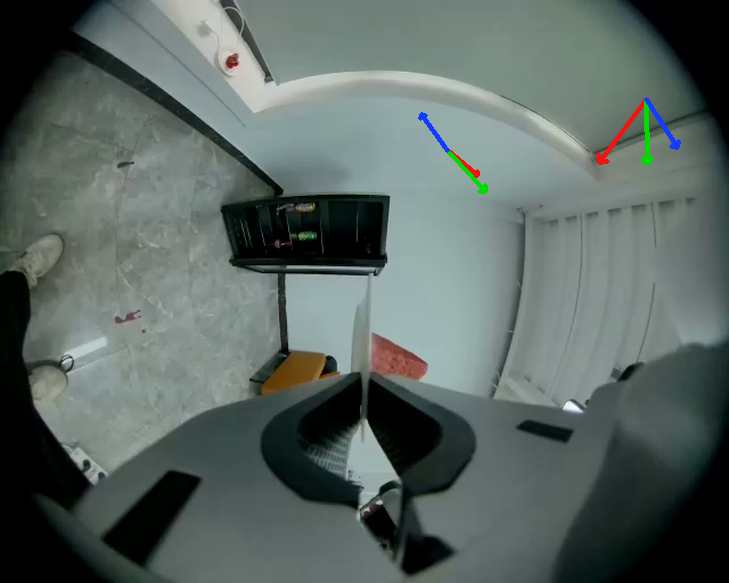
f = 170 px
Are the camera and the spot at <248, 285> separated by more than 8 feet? No
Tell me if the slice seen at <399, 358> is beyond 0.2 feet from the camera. Yes
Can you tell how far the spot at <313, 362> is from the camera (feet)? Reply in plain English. Approximately 5 feet.
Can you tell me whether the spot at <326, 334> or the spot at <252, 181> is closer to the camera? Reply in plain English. The spot at <252, 181> is nearer.
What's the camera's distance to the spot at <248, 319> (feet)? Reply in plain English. It's roughly 4 feet from the lens.
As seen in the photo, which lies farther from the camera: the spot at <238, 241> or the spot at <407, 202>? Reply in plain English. The spot at <407, 202>, by depth.
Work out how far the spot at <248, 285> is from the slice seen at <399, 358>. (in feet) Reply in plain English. Best guess: 5 feet.
